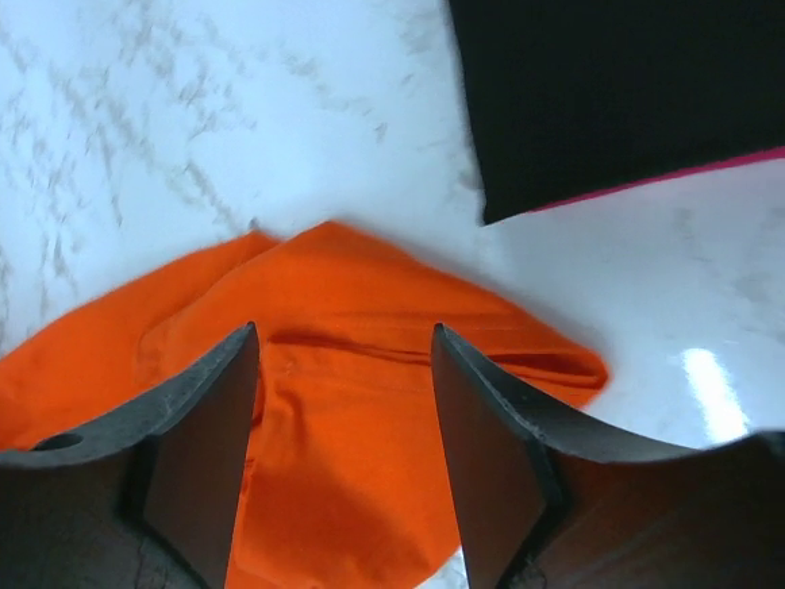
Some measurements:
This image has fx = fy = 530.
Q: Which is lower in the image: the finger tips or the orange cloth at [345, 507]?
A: The orange cloth at [345, 507]
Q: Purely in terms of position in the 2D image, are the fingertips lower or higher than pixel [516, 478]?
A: Higher
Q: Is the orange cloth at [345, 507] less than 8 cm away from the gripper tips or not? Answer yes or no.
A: No
